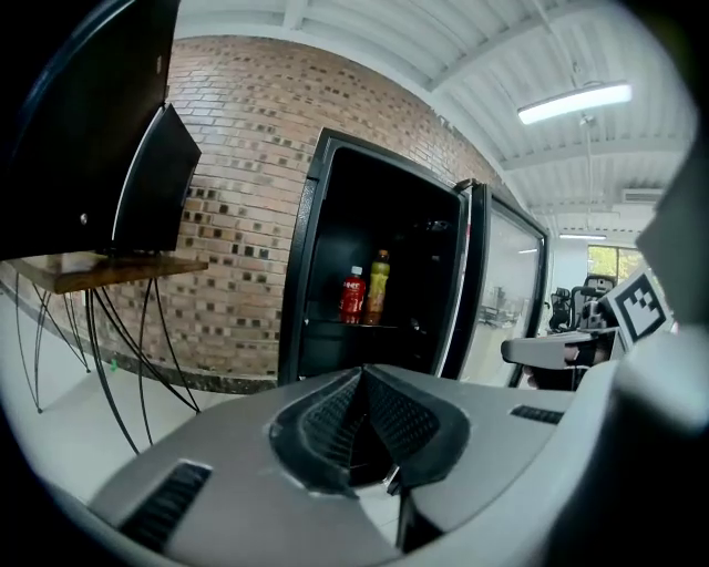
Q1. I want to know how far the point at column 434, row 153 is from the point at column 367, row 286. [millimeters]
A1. Approximately 1326 mm.

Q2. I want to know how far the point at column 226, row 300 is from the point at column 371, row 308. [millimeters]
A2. Approximately 713 mm.

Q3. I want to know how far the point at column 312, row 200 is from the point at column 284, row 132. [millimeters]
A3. Approximately 854 mm.

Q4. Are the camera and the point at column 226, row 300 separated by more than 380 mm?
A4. Yes.

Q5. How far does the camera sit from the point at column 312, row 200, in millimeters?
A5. Approximately 257 mm.

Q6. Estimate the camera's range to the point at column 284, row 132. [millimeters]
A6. Approximately 678 mm.

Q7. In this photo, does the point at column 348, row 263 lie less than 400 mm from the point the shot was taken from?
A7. No.

